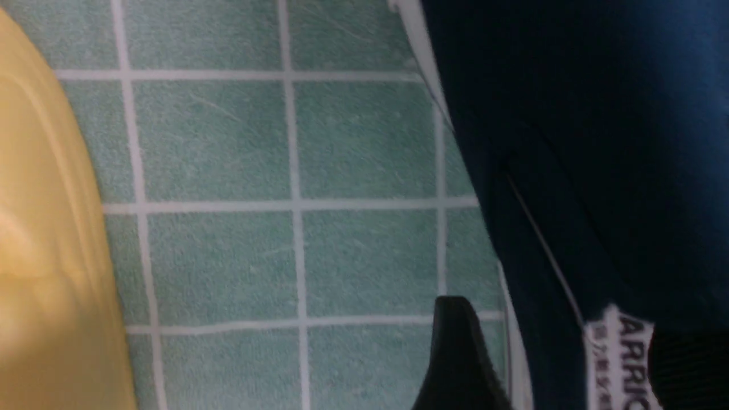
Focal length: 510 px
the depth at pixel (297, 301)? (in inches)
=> ~7 inches.
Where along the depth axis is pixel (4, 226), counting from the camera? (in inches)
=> ~5 inches.
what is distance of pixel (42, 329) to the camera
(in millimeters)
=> ~139 millimeters.
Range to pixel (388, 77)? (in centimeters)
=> ~17 centimeters.
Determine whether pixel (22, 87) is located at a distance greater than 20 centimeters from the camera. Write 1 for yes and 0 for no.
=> 0
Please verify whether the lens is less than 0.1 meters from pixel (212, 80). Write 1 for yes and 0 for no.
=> 0
